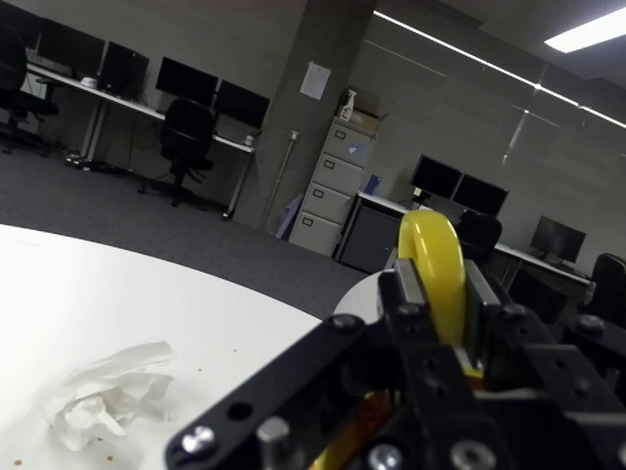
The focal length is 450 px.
- the spot at column 488, row 145 camera range: 183 in.
- the spot at column 514, row 428 depth from viewpoint: 3 in.
- distance camera to the spot at column 40, row 70: 165 in.
